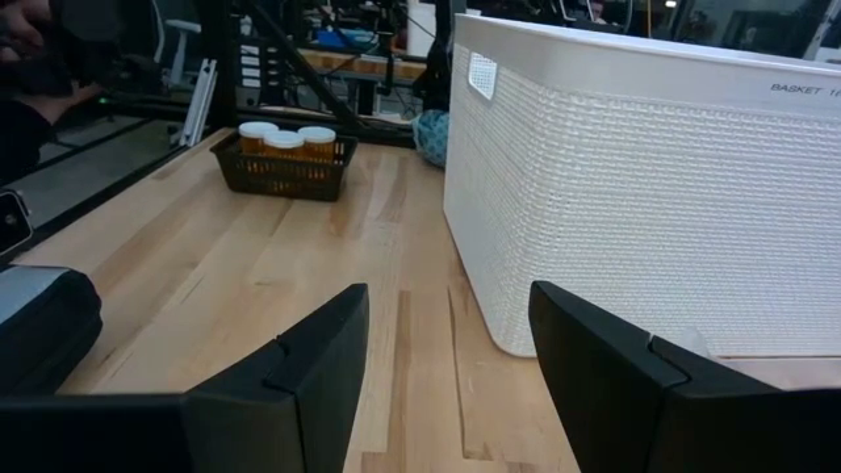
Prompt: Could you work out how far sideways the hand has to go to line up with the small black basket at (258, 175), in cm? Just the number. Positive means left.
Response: 19.1

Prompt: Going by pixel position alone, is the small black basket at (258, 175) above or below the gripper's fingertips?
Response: above

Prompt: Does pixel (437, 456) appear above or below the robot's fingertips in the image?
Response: below

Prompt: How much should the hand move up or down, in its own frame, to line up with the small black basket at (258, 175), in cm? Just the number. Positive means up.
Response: -4.9

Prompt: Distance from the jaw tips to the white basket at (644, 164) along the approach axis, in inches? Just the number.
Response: 4.6

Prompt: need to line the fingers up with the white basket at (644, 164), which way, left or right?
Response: right

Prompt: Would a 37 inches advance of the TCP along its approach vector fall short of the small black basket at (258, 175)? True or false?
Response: false

